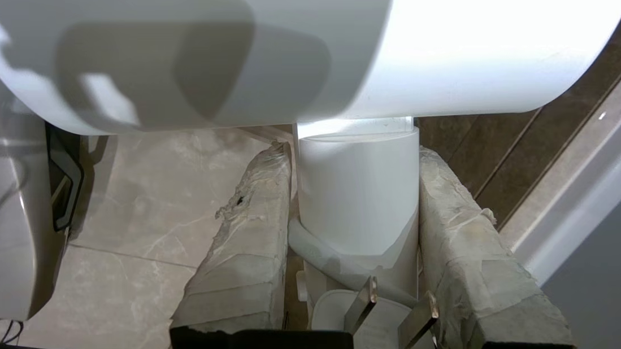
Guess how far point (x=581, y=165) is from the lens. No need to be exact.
around 28cm
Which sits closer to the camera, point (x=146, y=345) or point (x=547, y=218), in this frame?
point (x=547, y=218)
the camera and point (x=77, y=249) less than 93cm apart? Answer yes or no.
yes
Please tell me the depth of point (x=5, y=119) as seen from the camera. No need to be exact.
around 40cm
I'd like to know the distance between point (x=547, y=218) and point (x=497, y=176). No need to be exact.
around 5cm
